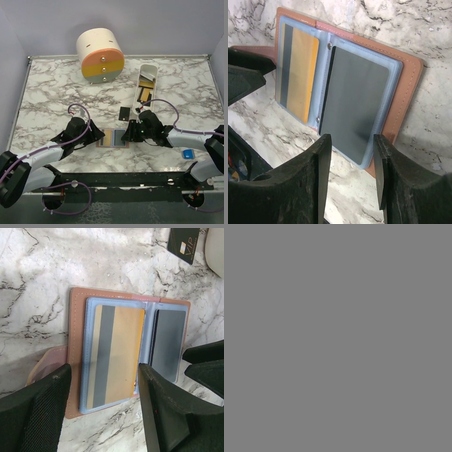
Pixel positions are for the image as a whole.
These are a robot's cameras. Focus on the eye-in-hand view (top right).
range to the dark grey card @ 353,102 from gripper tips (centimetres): 2.8
